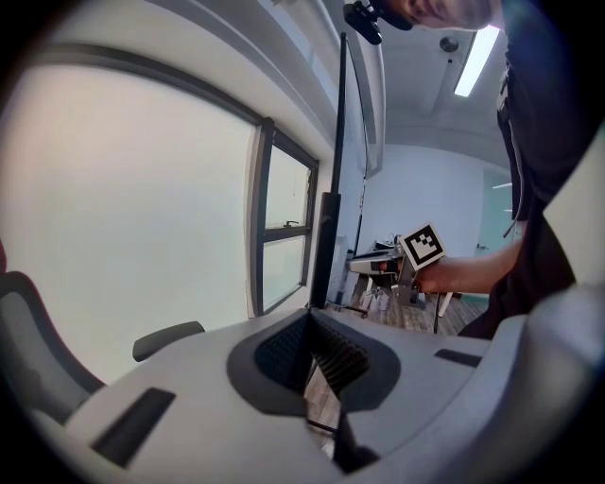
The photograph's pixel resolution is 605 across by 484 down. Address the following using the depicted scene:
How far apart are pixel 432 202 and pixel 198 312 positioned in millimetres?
3153

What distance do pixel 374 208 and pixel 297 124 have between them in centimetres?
184.5

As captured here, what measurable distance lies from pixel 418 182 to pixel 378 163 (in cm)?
74.2

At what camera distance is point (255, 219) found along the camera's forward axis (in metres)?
1.017

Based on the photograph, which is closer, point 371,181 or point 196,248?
point 196,248

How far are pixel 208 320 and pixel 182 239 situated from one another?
62.9 centimetres

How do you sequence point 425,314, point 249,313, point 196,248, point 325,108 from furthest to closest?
point 425,314 > point 249,313 > point 325,108 > point 196,248

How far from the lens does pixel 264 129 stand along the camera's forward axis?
0.889 meters

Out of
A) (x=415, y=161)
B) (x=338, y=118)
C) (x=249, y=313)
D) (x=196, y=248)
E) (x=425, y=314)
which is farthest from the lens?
(x=415, y=161)

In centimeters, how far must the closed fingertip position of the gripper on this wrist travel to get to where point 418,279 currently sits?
24.0

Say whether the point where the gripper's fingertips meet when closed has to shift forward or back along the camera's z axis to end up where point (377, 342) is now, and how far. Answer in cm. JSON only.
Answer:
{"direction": "back", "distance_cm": 5.5}

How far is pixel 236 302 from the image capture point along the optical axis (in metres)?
1.083

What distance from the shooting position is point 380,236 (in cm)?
225.1

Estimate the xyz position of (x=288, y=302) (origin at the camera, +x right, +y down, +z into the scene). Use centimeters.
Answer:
(-20.8, 77.4, 167.0)

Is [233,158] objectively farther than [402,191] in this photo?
No

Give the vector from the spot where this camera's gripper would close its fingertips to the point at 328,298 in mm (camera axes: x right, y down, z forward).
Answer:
(52, 100, 248)

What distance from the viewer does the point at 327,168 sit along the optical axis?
1.652 m

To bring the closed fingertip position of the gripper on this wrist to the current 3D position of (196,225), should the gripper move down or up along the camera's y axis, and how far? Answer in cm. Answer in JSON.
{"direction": "up", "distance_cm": 14.1}

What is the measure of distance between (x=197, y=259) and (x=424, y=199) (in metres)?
2.923

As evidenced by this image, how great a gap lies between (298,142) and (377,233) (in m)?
1.858

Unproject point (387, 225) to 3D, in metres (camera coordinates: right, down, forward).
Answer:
(1.355, -0.249, 2.186)

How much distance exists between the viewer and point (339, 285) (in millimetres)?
341

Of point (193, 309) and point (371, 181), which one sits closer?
point (193, 309)

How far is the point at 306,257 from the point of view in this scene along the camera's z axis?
1.946 meters

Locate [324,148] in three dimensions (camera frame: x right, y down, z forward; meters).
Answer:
(0.198, -0.955, 1.332)

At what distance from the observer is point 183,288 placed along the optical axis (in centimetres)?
67.8

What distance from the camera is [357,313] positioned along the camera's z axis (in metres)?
1.442
